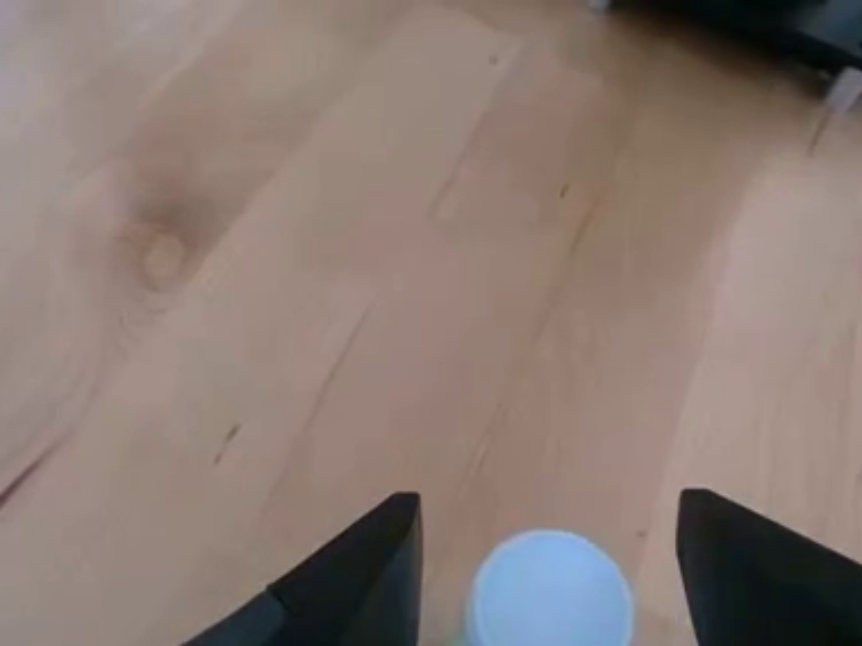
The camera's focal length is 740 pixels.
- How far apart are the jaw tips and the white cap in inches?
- Roughly 0.6 inches.
